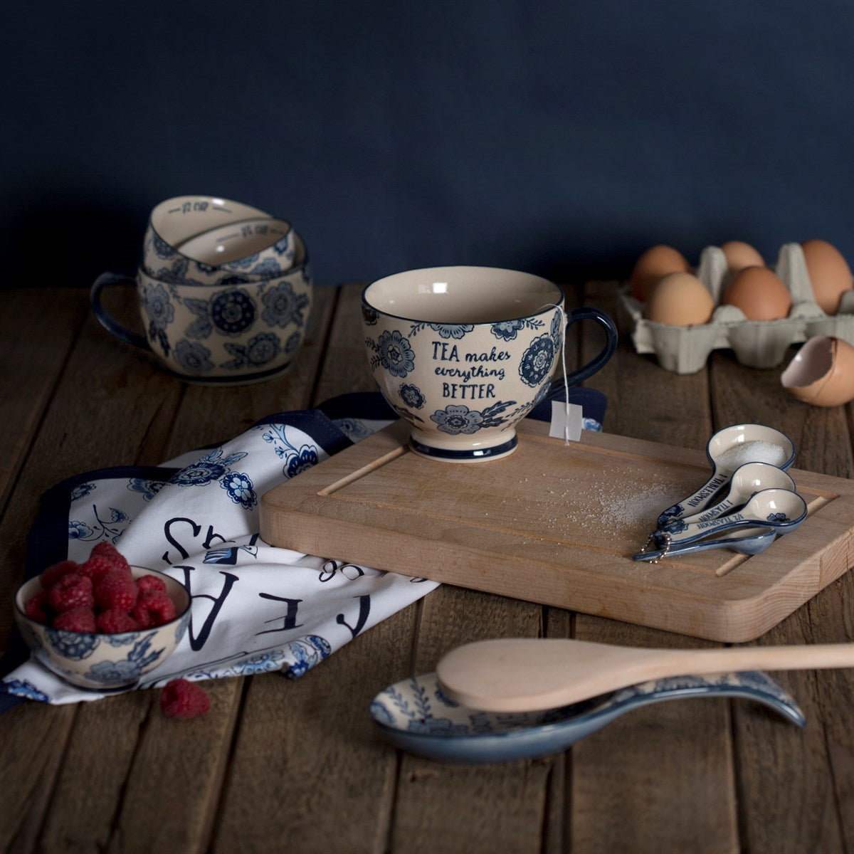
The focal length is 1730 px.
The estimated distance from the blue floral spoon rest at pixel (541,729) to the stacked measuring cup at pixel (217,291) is 57 cm.
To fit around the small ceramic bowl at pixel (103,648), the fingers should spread 8 cm.
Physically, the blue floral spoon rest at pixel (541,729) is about 20 cm in length.
